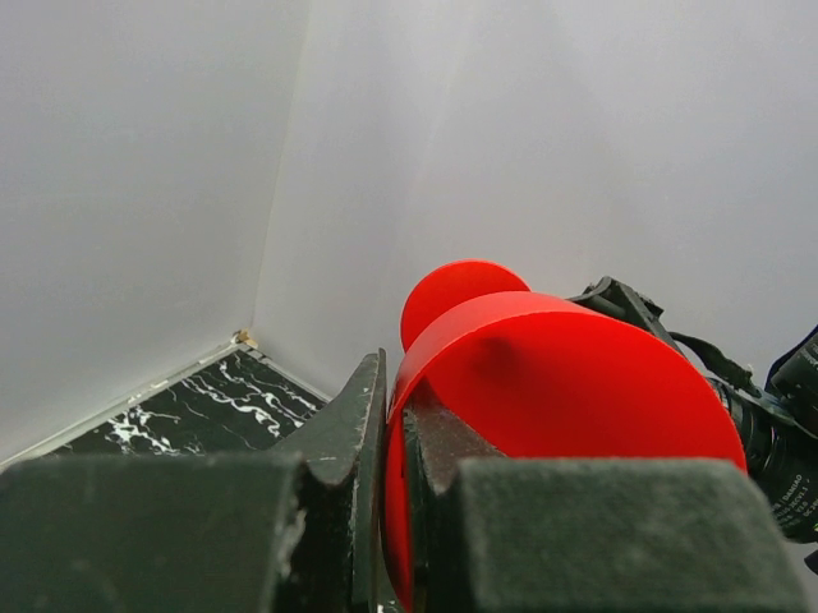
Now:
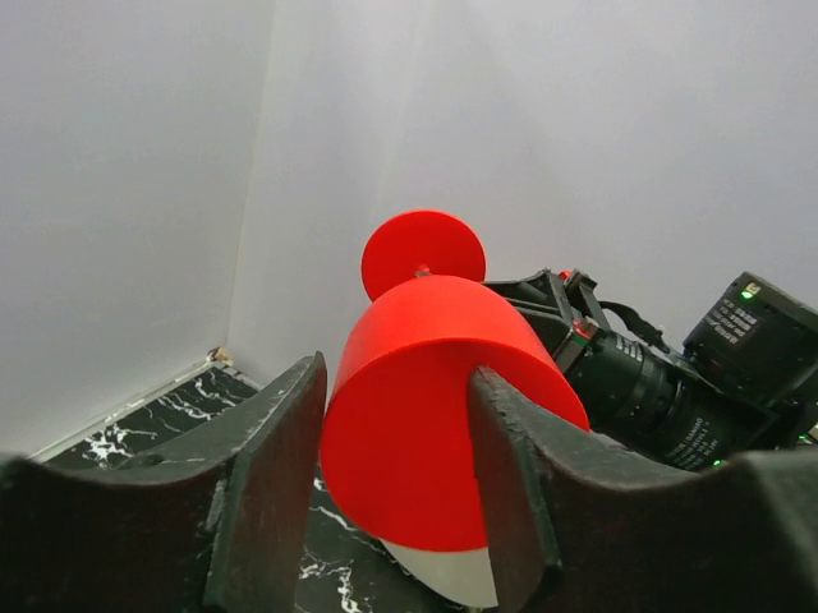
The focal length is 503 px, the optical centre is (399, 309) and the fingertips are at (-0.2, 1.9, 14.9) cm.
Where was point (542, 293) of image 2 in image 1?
[618, 307]
